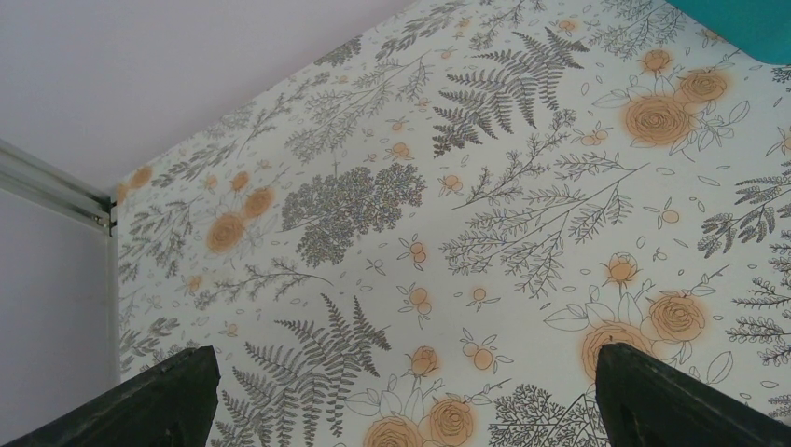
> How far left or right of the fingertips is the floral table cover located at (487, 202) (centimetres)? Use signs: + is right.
6
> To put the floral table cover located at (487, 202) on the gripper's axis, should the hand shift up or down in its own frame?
down
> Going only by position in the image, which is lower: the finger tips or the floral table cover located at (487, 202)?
the finger tips
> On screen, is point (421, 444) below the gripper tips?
yes
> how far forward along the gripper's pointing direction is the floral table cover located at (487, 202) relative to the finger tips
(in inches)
8
